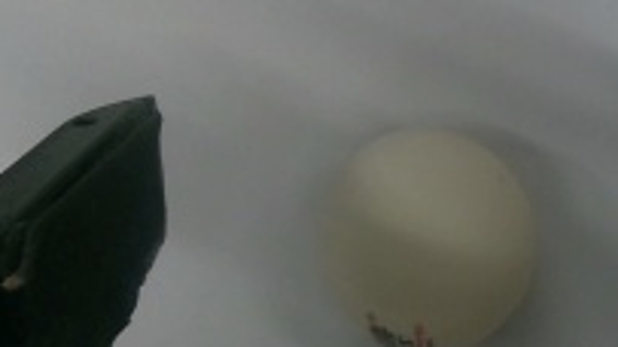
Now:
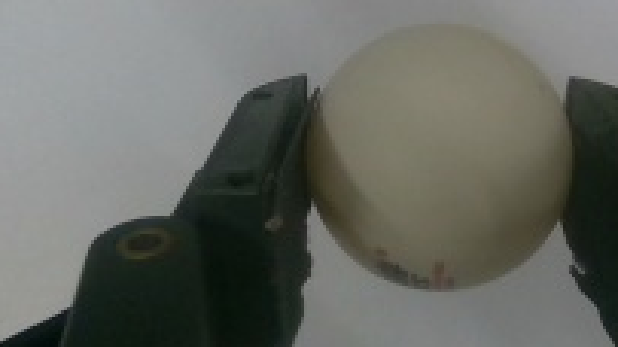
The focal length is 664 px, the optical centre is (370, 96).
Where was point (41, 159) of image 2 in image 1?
out of view
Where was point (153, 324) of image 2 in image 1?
on the gripper
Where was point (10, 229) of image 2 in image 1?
out of view
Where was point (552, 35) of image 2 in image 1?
out of view
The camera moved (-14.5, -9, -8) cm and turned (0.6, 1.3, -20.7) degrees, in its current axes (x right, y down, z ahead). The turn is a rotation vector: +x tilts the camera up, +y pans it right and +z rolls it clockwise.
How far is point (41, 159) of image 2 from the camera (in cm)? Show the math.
In image 1: out of view, so can't triangulate
Depth by eye ≈ 22.0 cm
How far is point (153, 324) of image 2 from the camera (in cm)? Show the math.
In image 1: it moves with the camera, so can't triangulate
Depth by eye ≈ 5.9 cm
